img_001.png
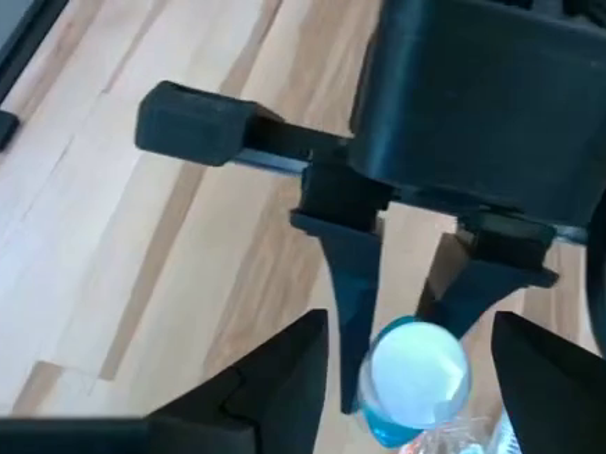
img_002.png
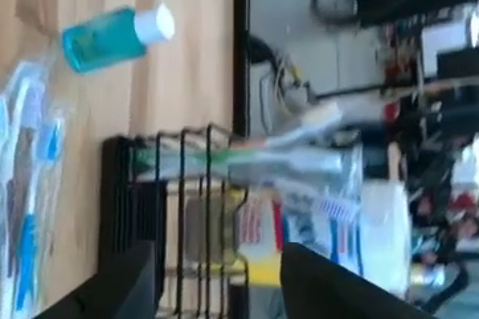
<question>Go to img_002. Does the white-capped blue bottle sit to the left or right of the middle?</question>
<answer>left</answer>
